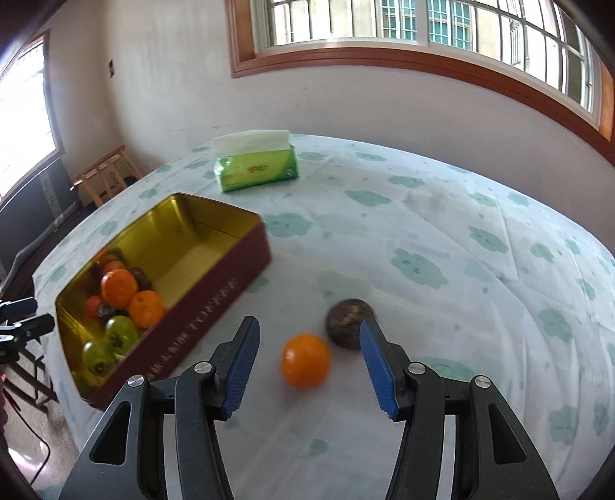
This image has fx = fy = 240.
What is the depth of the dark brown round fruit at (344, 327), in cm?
18.2
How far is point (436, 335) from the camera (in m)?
0.176
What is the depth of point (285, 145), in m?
0.354
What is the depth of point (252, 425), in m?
0.135
